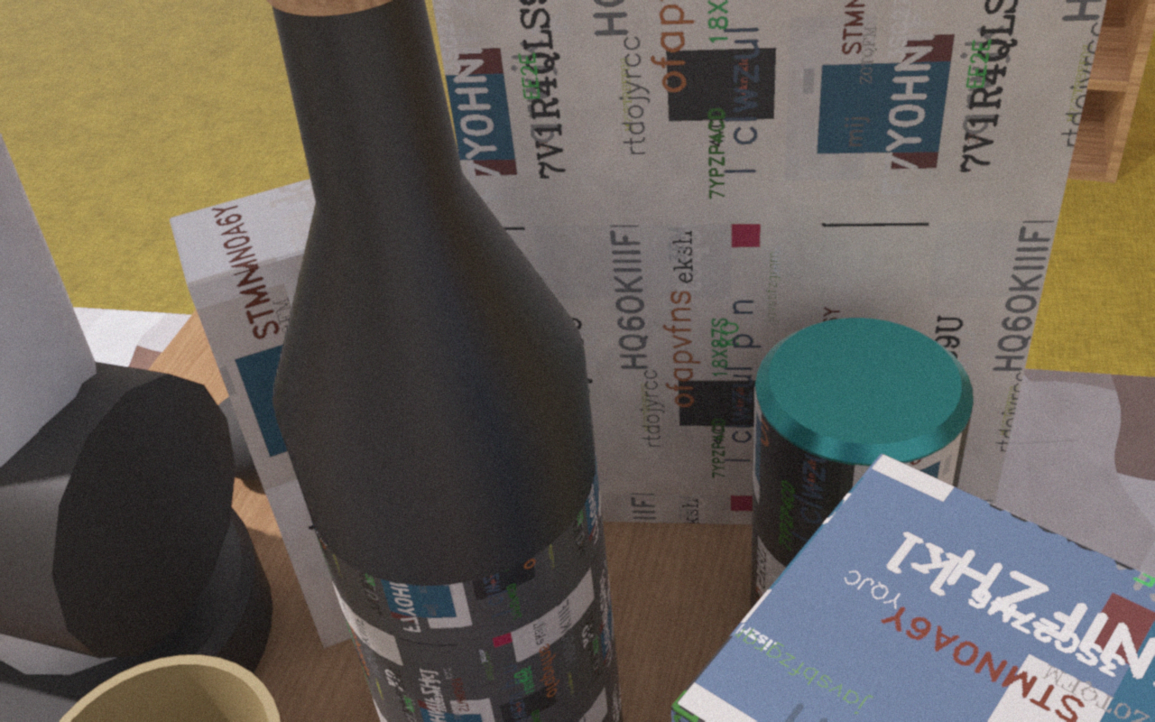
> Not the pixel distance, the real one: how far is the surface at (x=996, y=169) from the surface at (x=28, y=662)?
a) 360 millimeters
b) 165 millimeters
a) 360 millimeters
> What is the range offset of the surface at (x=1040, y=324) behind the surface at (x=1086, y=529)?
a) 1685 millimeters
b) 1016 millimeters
b) 1016 millimeters
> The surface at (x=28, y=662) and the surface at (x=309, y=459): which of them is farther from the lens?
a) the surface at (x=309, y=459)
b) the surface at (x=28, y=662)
b) the surface at (x=28, y=662)
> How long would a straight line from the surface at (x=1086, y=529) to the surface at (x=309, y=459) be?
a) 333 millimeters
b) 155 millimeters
a) 333 millimeters
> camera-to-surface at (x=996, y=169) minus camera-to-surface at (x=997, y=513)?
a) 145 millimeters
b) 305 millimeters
a) 145 millimeters
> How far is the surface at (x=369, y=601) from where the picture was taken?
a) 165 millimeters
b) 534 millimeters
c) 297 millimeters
c) 297 millimeters
